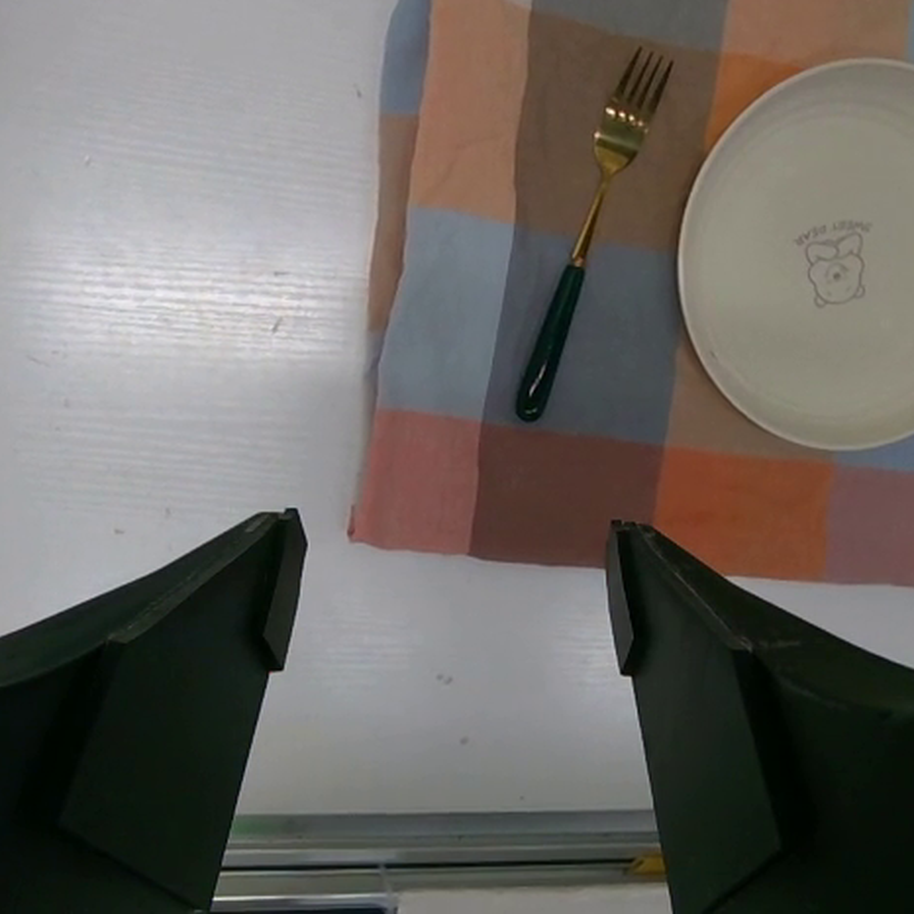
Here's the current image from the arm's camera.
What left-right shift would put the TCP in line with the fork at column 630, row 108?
right 7.9 cm
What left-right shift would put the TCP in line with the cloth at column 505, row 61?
right 1.5 cm
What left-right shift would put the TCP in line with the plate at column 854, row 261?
right 20.8 cm
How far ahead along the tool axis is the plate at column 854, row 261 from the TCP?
26.6 cm
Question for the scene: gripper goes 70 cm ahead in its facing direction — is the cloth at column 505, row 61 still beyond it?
no
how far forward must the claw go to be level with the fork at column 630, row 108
29.6 cm
